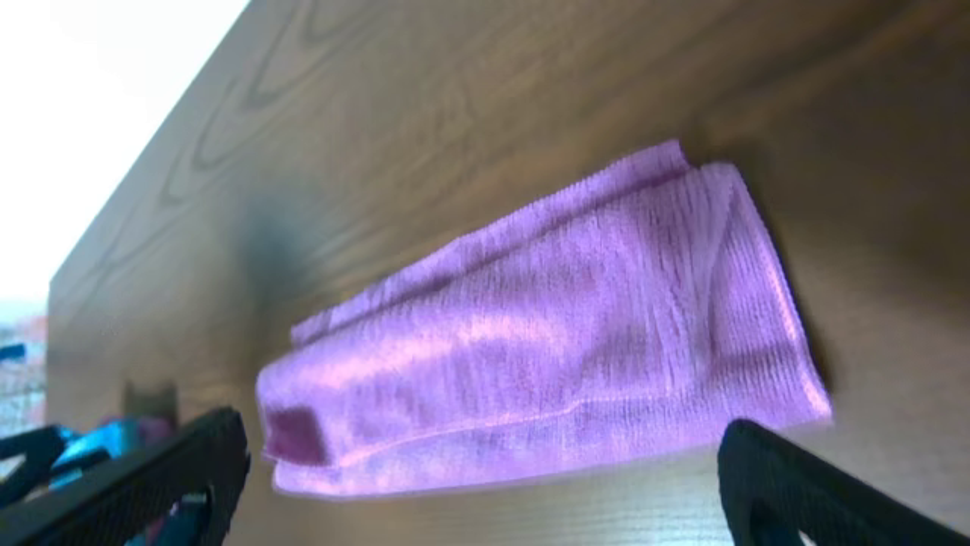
need to line the fingers up with the purple cloth near <570, 346>, which way, left or right?
Right

What's the along-axis gap between the gripper tips and the purple cloth near <570, 346>?
0.097 m

